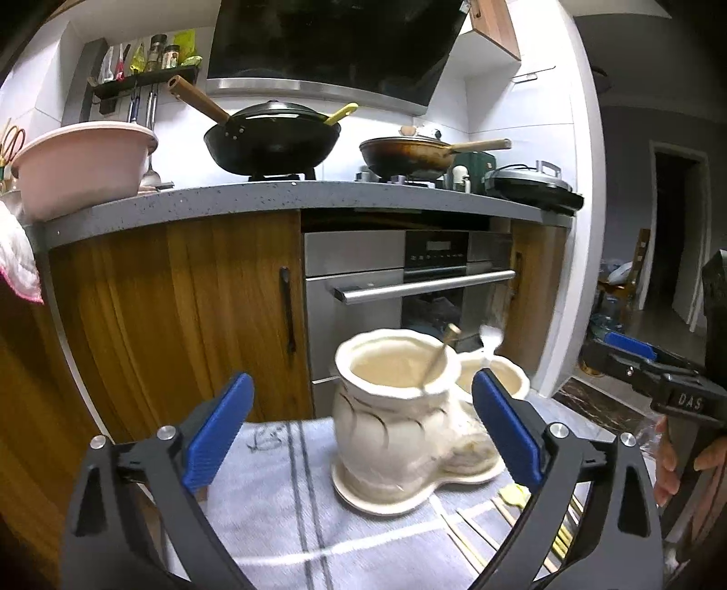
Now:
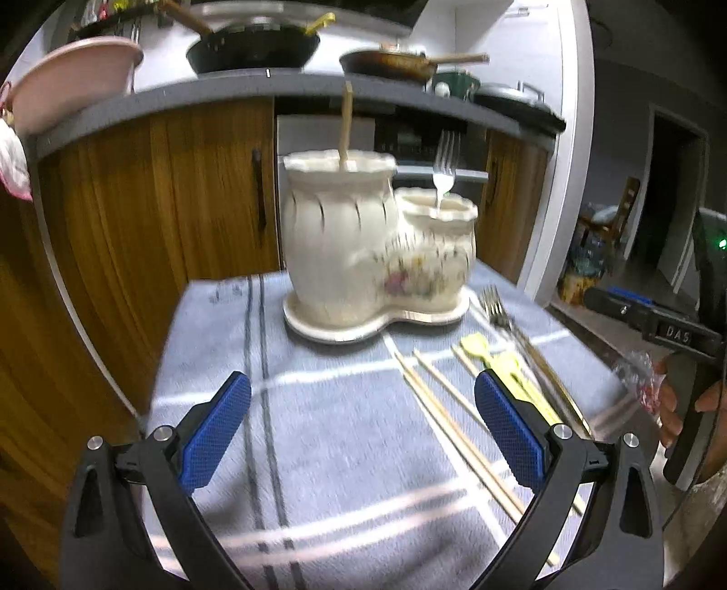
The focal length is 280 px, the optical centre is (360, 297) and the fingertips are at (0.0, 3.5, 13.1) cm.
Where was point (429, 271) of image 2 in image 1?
[478, 450]
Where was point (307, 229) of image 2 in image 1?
[369, 443]
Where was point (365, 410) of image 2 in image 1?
[415, 568]
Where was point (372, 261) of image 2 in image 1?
[429, 461]
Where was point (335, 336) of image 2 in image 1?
[387, 509]
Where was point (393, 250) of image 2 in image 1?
[448, 445]
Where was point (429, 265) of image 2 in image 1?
[479, 446]
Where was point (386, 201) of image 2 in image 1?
[445, 407]
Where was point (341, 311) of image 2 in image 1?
[394, 492]
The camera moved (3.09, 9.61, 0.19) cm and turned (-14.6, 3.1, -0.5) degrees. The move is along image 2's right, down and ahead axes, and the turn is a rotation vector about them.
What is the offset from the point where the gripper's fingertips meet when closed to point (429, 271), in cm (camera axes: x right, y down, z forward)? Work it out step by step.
Match in image 1: (478, 450)
Lens distortion: too large to triangulate
Depth by eye: about 22.1 cm
Right of the camera: about 5.6 cm
Down from the camera: about -2.1 cm
Offset = (right, down, depth) - fingertips = (5.6, -2.1, 22.1) - (0.0, 3.5, 13.1) = (5.6, -5.6, 9.0) cm
Between the fingers? no
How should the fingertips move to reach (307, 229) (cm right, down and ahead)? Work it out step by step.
Match in image 1: (369, 443)
Lens distortion: too large to triangulate
Depth by eye: about 18.2 cm
Right of the camera: about -3.5 cm
Down from the camera: about -4.6 cm
Offset = (right, down, depth) - fingertips = (-3.5, -4.6, 18.2) - (0.0, 3.5, 13.1) = (-3.5, -8.1, 5.1) cm
Between the fingers? no
